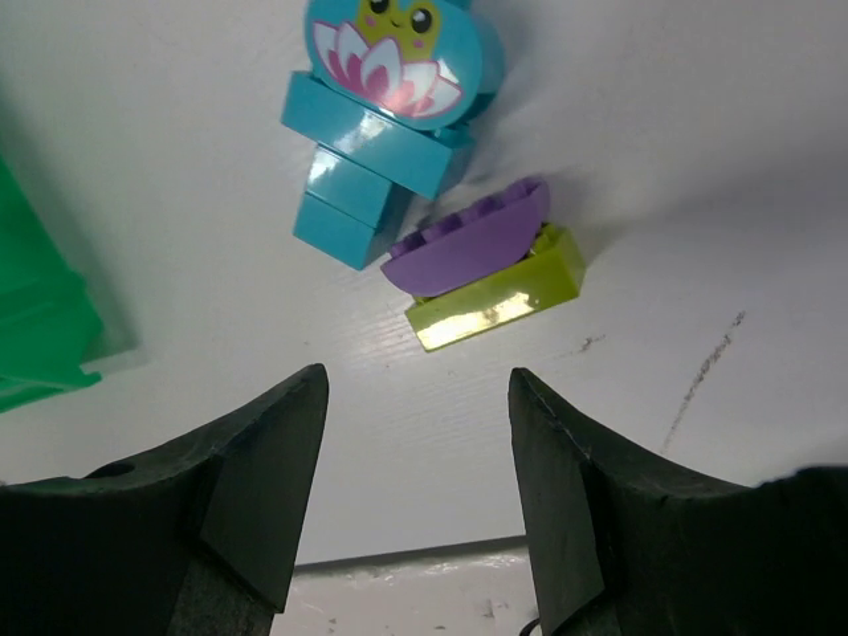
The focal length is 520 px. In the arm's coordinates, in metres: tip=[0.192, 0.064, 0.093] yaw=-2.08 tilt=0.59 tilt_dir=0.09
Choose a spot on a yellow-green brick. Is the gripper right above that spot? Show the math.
Yellow-green brick: at (504, 298)
Going straight down, the gripper lands at: (469, 316)
Offset right in the image ~ 0.013 m
Offset up in the image ~ 0.008 m
Image right, in the arm's axes = (cos(yaw), sin(yaw)) = (cos(-2.08), sin(-2.08)) = (-0.487, -0.873)
Image up, in the arm's axes = (-sin(yaw), cos(yaw)) = (0.873, -0.487)
Move = offset right * image right + offset up * image up = 0.013 * (-0.487, -0.873) + 0.008 * (0.873, -0.487) = (0.001, -0.015) m
Goal = tip + move = (0.192, 0.064) + (0.001, -0.015) = (0.193, 0.049) m
Distance to move = sqrt(0.001**2 + (-0.015)**2) = 0.015 m
Lined up (within 0.02 m)? 0.015 < 0.02, so yes
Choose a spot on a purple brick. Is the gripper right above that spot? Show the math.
Purple brick: at (471, 239)
Going straight down, the gripper lands at: (469, 316)
Offset right in the image ~ 0.001 m
Offset up in the image ~ 0.029 m
Image right, in the arm's axes = (cos(yaw), sin(yaw)) = (cos(-2.08), sin(-2.08)) = (-0.487, -0.873)
Image up, in the arm's axes = (-sin(yaw), cos(yaw)) = (0.873, -0.487)
Move = offset right * image right + offset up * image up = 0.001 * (-0.487, -0.873) + 0.029 * (0.873, -0.487) = (0.025, -0.015) m
Goal = tip + move = (0.192, 0.064) + (0.025, -0.015) = (0.217, 0.049) m
Distance to move = sqrt(0.025**2 + (-0.015)**2) = 0.029 m
Lined up (within 0.02 m)? 0.029 >= 0.02, so no
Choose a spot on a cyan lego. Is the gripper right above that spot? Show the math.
Cyan lego: at (384, 100)
Going straight down, the gripper lands at: (469, 316)
Offset right in the image ~ -0.029 m
Offset up in the image ~ 0.074 m
Image right, in the arm's axes = (cos(yaw), sin(yaw)) = (cos(-2.08), sin(-2.08)) = (-0.487, -0.873)
Image up, in the arm's axes = (-sin(yaw), cos(yaw)) = (0.873, -0.487)
Move = offset right * image right + offset up * image up = -0.029 * (-0.487, -0.873) + 0.074 * (0.873, -0.487) = (0.079, -0.011) m
Goal = tip + move = (0.192, 0.064) + (0.079, -0.011) = (0.271, 0.053) m
Distance to move = sqrt(0.079**2 + (-0.011)**2) = 0.080 m
Lined up (within 0.02 m)? 0.080 >= 0.02, so no
